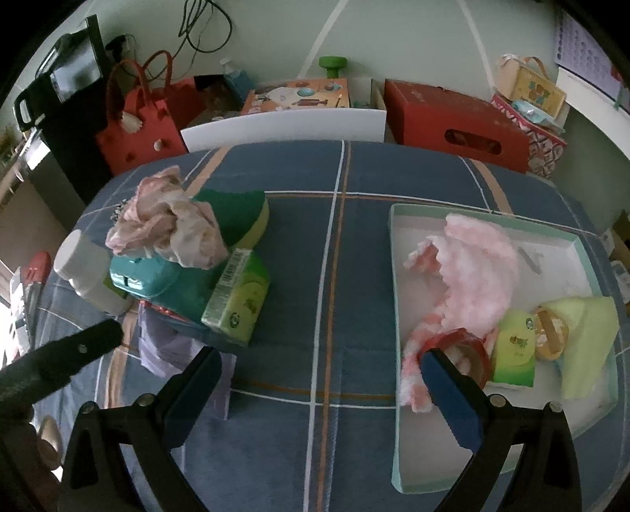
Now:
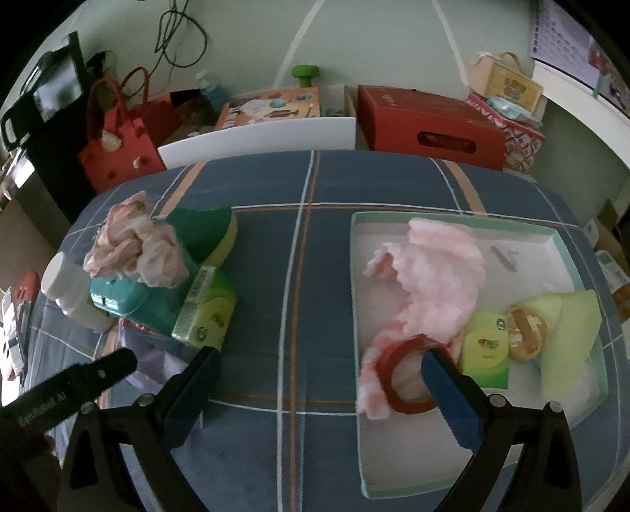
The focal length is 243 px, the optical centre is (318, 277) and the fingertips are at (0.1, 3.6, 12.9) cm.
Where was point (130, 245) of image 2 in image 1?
[163, 221]
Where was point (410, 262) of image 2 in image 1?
[454, 256]
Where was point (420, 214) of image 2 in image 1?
[456, 210]
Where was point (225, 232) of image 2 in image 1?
[257, 216]
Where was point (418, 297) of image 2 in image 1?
[457, 292]
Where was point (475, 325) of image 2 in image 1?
[507, 323]
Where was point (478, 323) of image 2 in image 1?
[510, 321]
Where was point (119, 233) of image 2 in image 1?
[150, 207]
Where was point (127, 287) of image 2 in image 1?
[155, 267]
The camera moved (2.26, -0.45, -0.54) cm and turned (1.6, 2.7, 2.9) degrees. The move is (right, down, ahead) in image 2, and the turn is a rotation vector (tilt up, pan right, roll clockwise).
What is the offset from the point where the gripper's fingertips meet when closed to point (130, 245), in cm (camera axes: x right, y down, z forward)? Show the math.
Match in image 1: (163, 221)
Lens distortion: too large to triangulate
Depth ≈ 11.8 cm
Right of the camera ≈ -11.8 cm
Down from the camera ≈ -2.0 cm
From the fingertips = (right, down, depth) − fingertips = (-11.8, -2.0, 11.8) − (0.1, 3.6, 12.9) = (-11.9, -5.6, -1.1) cm
Between the fingers? no
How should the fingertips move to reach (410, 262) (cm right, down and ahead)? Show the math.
Match in image 1: (454, 256)
Lens distortion: too large to triangulate
Depth ≈ 16.2 cm
Right of the camera ≈ 6.4 cm
Down from the camera ≈ -1.1 cm
From the fingertips = (right, down, depth) − fingertips = (6.4, -1.1, 16.2) − (0.1, 3.6, 12.9) = (6.3, -4.7, 3.3) cm
Between the fingers? no
